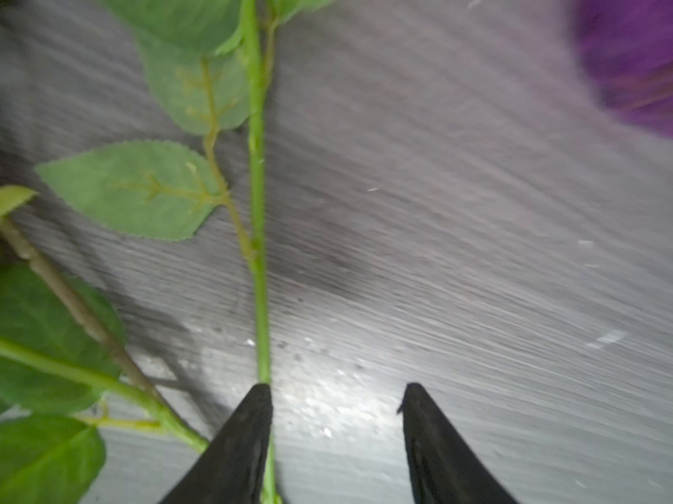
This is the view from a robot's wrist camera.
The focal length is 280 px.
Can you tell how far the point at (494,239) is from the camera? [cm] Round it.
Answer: Somewhere near 13 cm.
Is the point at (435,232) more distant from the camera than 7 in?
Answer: No
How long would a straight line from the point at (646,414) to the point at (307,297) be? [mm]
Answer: Roughly 221 mm.
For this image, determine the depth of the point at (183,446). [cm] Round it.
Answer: Maybe 12 cm.
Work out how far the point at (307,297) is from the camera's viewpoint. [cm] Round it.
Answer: Depth: 12 cm.
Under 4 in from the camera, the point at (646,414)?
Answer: No
